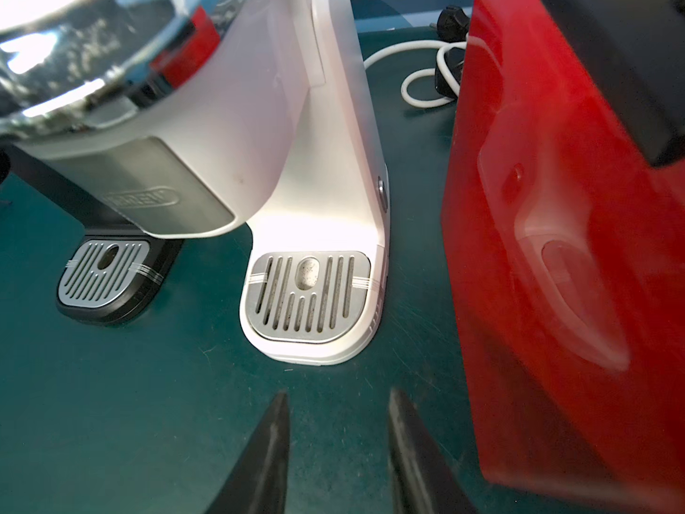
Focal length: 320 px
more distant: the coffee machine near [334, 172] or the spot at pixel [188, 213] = coffee machine near [334, 172]
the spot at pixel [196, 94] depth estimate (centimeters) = 9.3
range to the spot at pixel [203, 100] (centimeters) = 9.5
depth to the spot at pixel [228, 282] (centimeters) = 30.7
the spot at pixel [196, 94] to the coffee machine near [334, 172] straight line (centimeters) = 13.1
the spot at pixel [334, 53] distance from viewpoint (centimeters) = 15.8
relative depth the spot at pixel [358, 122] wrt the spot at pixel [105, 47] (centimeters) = 11.6
